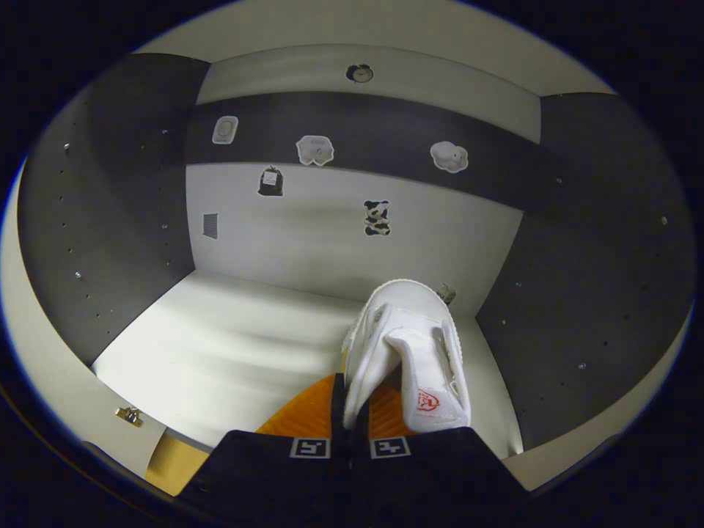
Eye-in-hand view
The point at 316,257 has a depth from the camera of three hundred nineteen millimetres.
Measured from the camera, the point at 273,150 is two hundred forty-eight millimetres away.
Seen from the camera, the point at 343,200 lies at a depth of two hundred seventy-six millimetres.
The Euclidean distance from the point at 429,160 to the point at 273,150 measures one hundred eighty-eight millimetres.
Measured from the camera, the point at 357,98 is two hundred nine millimetres away.
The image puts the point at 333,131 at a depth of two hundred thirty-three millimetres.
